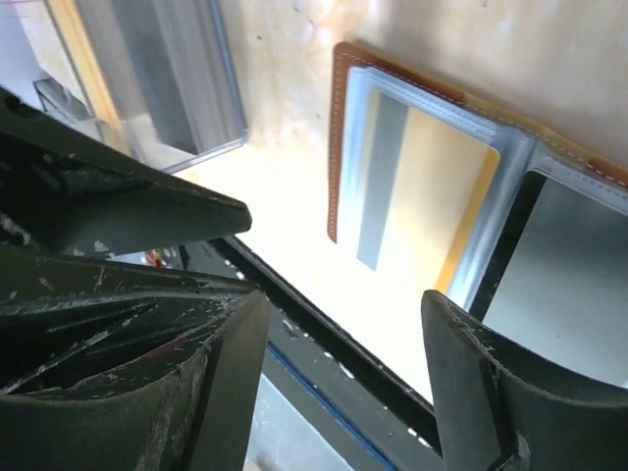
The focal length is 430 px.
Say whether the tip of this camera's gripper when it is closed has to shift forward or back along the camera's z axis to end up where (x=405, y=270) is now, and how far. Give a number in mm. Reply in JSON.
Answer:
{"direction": "forward", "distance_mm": 36}

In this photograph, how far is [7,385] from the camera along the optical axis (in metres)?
0.13

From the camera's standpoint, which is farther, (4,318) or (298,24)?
(298,24)

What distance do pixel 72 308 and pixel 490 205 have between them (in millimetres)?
127

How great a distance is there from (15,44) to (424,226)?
684 mm

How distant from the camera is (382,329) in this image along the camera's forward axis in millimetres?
235

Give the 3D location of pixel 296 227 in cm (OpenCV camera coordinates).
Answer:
(-1.0, -0.5, 25.7)

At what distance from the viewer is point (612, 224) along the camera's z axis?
0.10 metres

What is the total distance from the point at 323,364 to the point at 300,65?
0.21m

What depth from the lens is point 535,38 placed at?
11.1 centimetres

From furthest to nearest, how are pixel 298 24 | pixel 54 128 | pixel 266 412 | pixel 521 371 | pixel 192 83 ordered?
1. pixel 266 412
2. pixel 192 83
3. pixel 298 24
4. pixel 54 128
5. pixel 521 371

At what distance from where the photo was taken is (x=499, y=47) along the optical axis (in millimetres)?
120

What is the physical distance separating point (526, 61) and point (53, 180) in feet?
0.48

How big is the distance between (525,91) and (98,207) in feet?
0.47

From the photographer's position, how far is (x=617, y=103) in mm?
102

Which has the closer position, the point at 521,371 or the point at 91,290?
the point at 521,371

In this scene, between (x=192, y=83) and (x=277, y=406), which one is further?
(x=277, y=406)

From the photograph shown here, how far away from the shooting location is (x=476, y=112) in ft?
0.41

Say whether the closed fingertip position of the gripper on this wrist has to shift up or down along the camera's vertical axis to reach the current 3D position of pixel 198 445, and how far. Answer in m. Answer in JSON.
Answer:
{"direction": "down", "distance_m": 0.018}

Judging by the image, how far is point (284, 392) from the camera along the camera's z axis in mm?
396

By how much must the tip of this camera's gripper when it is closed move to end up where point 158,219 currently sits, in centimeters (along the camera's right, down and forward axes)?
(-6.8, -2.7, 1.4)

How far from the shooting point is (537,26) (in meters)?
0.11

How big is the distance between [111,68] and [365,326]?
0.815 feet

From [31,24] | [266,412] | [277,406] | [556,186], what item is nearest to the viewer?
[556,186]

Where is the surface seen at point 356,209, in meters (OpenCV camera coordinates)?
(0.020, -0.012, 0.191)

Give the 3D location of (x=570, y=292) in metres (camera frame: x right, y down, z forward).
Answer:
(0.080, 0.018, 0.124)

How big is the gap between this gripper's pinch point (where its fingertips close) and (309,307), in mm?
155
